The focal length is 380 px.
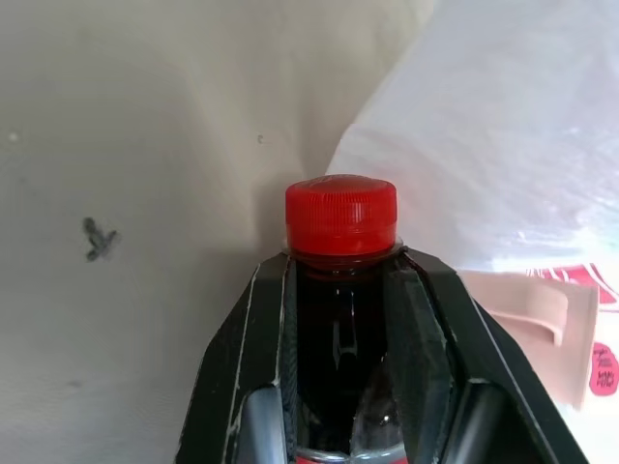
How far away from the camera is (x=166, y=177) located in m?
0.093

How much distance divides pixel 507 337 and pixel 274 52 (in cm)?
9.7

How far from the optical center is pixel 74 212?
0.264 feet

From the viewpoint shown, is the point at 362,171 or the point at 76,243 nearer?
the point at 76,243

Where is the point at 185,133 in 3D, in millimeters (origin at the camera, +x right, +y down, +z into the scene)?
(-30, -24, 96)

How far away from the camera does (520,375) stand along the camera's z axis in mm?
59

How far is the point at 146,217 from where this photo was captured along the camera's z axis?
0.294 ft

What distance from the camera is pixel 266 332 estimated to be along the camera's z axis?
65mm

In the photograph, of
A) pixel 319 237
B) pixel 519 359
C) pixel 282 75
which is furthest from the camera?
pixel 282 75

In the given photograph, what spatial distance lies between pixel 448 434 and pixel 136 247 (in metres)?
0.074

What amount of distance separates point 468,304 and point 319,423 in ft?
0.143

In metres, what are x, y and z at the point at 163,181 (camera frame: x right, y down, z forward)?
(-0.034, -0.012, 0.092)

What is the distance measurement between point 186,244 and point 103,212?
0.81 inches

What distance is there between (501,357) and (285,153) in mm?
80

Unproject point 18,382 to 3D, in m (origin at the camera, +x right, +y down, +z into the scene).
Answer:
(-0.055, 0.029, 0.073)

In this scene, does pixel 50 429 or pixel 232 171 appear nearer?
pixel 50 429

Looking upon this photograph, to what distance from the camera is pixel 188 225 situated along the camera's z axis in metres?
0.096

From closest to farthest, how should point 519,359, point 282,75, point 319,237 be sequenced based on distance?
1. point 519,359
2. point 319,237
3. point 282,75

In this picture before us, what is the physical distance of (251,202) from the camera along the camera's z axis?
10.8 cm

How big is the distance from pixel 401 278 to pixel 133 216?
6.1cm

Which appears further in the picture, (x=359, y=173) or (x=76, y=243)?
(x=359, y=173)

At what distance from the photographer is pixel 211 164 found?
0.100 meters

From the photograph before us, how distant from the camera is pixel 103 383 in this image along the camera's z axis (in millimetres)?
82
